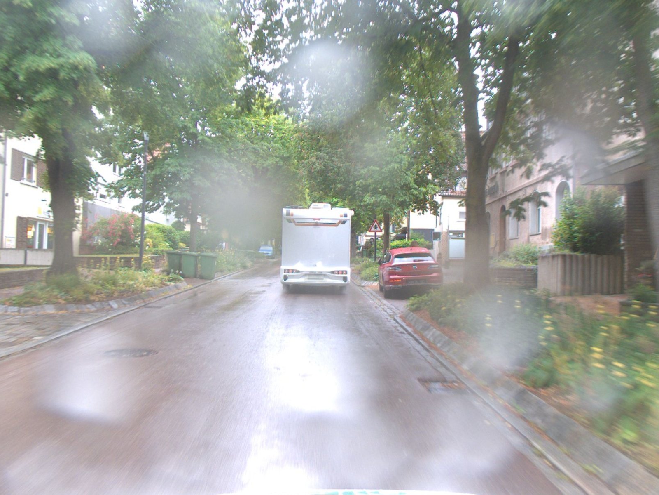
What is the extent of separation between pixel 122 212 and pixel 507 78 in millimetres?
31248

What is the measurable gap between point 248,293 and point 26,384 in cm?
1328

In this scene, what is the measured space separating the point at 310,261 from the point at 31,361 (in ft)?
41.3

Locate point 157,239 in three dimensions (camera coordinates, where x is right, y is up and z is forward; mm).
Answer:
(-10719, 506, 41261)

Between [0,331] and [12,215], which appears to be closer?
[0,331]

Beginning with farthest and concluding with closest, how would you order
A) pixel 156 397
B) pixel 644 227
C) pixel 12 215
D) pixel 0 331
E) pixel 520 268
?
1. pixel 12 215
2. pixel 520 268
3. pixel 644 227
4. pixel 0 331
5. pixel 156 397

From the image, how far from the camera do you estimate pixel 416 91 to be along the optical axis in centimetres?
1701

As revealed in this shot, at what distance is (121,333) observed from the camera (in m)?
11.6

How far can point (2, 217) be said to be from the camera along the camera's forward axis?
2965 centimetres

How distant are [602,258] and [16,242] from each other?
24.8 metres

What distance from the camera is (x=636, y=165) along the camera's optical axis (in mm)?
16173

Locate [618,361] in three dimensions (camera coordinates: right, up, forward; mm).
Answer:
(2545, -957, 5887)

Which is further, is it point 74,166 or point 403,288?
point 403,288

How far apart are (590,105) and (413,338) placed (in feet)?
16.0

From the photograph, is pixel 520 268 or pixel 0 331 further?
pixel 520 268

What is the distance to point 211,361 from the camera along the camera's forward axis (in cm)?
875

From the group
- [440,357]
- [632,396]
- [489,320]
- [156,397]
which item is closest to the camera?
[632,396]

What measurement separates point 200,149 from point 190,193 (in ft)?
7.67

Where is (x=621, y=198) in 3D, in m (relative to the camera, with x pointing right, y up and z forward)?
(8.79, 1.42, 20.10)

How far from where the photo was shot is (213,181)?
32.1 meters

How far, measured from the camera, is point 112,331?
38.6 feet

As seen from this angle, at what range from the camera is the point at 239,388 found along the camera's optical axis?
23.7 ft

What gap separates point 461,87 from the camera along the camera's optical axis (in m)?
12.2
